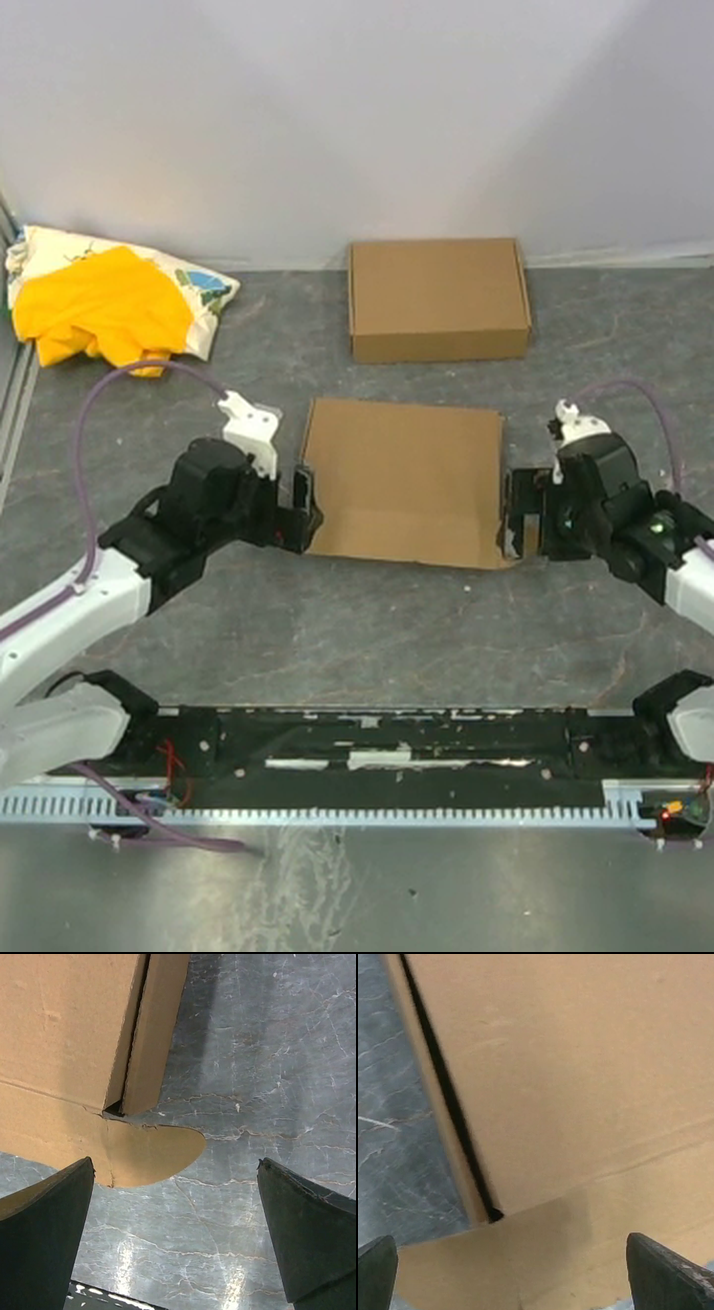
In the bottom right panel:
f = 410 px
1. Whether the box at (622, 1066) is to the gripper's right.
yes
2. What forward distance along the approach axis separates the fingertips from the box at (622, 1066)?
7.1 centimetres
